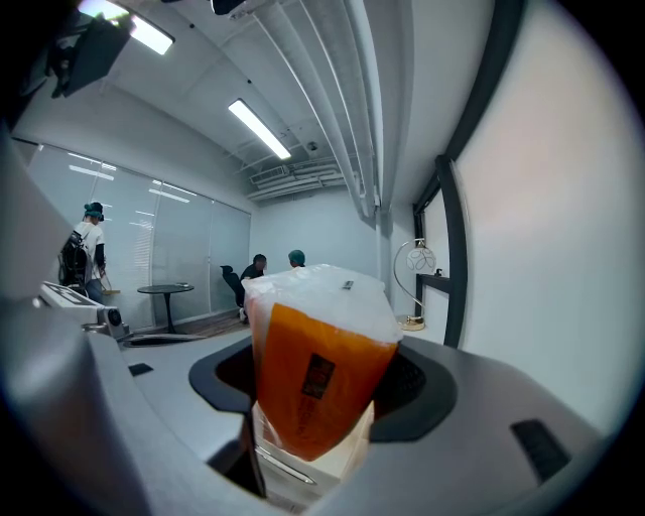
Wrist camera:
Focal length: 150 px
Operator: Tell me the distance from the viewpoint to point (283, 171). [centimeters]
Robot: It's roughly 281.4 cm from the lens.
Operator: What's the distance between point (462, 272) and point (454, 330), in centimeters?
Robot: Roughly 36.7 cm in a straight line.
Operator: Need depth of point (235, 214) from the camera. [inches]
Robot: I'd say 126.8 in.
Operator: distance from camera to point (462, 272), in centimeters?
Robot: I'd say 72.5 cm.
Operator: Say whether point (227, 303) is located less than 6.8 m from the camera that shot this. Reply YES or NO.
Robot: YES
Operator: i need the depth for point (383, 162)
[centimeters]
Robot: Roughly 127.1 cm.
